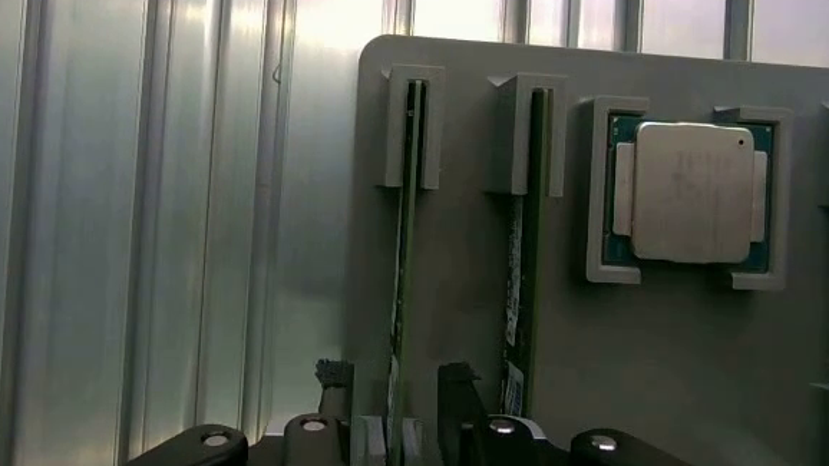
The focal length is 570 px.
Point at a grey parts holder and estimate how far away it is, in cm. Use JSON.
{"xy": [463, 291], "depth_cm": 18.2}
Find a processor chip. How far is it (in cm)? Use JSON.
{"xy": [693, 194], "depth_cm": 17.3}
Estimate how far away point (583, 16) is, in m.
0.195
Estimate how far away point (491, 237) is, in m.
0.183
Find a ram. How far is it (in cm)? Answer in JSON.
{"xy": [403, 233], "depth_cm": 16.8}
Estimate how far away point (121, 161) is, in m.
0.186
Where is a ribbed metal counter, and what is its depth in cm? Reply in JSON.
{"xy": [98, 191], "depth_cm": 18.5}
